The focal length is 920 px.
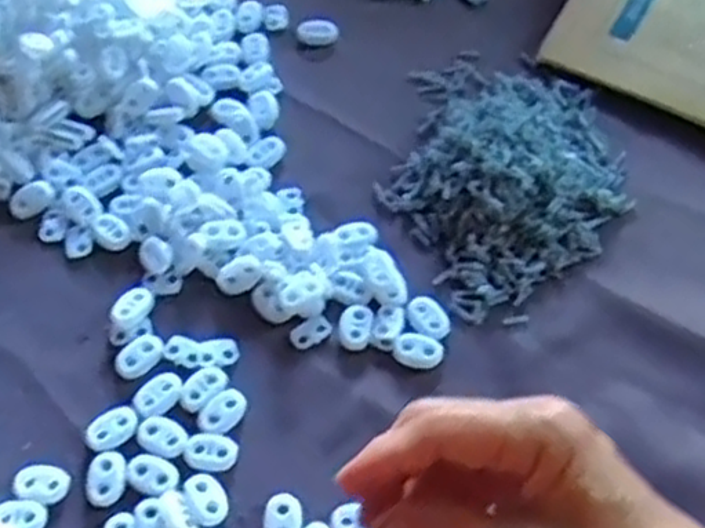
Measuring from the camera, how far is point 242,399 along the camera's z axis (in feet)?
1.352

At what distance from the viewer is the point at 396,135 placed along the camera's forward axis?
0.500m

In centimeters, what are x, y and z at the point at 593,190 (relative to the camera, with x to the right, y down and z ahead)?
(12.1, -3.7, 46.2)

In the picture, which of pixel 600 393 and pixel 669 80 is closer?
pixel 600 393

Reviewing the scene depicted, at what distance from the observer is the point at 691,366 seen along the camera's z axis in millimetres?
423

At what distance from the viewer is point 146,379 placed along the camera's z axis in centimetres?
41.9

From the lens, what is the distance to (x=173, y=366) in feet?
1.384

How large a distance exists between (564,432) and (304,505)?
5.14 inches

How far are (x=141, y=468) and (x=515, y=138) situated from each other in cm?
24.0

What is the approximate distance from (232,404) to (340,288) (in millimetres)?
75

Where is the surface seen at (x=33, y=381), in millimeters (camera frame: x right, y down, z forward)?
(-145, 53, 420)

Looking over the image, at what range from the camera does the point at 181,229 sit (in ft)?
1.499

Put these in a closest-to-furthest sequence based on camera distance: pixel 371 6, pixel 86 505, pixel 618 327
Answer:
pixel 86 505 → pixel 618 327 → pixel 371 6

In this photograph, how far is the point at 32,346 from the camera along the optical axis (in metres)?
0.429

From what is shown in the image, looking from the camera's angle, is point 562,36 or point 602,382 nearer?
point 602,382

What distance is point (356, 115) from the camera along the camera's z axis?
1.675 feet

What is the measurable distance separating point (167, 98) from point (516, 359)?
232 mm

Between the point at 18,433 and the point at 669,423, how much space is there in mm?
289

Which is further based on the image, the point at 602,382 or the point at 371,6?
the point at 371,6

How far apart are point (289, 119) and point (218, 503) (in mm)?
214

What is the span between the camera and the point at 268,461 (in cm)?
39.9

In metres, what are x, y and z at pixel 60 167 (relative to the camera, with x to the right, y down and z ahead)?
(-0.153, -0.051, 0.479)

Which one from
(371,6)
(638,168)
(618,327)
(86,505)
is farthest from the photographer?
(371,6)
